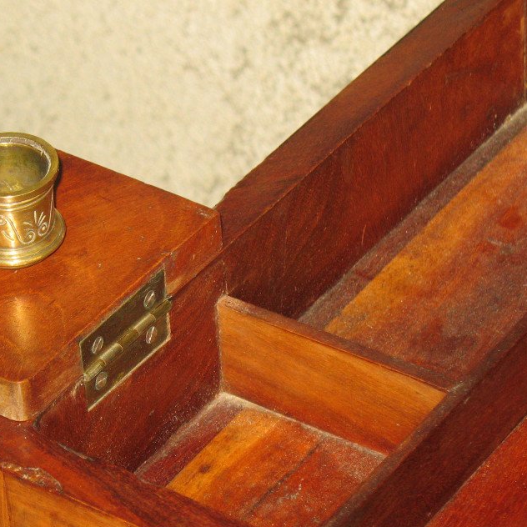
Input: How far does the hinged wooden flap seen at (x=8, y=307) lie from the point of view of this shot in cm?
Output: Close to 55.6 cm.
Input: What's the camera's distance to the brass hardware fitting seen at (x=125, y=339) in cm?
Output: It's 57.1 cm away.
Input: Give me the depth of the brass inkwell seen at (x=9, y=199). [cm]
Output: About 54.8 cm from the camera.
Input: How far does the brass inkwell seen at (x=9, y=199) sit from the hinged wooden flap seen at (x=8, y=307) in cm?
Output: My estimate is 2.9 cm.
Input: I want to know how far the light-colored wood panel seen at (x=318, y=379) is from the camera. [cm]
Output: Somewhere near 60.7 cm.
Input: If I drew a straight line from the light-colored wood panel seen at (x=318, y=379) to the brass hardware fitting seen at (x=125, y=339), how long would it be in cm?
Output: Estimated: 6.6 cm.
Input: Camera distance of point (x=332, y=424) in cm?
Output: It's about 61.8 cm away.
